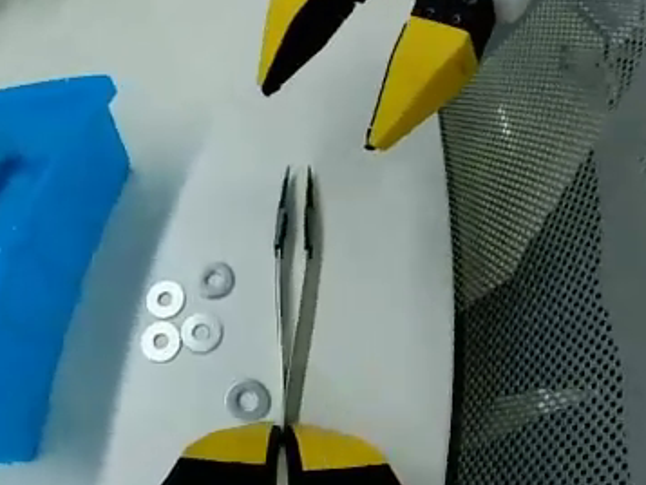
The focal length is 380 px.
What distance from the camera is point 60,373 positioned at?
0.121 meters

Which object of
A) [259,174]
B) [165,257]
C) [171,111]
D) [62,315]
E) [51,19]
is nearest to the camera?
[62,315]

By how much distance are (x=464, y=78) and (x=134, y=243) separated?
0.479ft

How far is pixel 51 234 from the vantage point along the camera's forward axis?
0.376 ft

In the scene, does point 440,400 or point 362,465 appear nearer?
point 362,465

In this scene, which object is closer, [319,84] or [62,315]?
[62,315]

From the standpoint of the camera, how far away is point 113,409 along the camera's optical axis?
0.117 m

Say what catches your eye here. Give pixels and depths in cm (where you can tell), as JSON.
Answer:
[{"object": "grey mesh chair", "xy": [594, 239]}, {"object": "thin metal tweezers", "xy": [308, 279], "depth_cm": 15.2}, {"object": "washers", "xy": [190, 330], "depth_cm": 13.6}]

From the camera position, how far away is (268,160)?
0.184m

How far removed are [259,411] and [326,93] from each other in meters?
0.176

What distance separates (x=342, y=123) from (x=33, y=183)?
0.178 meters

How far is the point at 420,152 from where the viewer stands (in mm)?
194

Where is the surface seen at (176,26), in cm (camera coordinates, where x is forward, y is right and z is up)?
(26.2, -11.7, 18.0)

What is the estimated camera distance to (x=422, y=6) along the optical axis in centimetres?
10.3

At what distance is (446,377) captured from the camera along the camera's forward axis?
134 mm

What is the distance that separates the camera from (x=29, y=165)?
0.564 ft

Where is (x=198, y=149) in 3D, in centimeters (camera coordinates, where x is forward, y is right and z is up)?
(18.6, -6.4, 4.8)

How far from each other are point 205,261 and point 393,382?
0.089 m
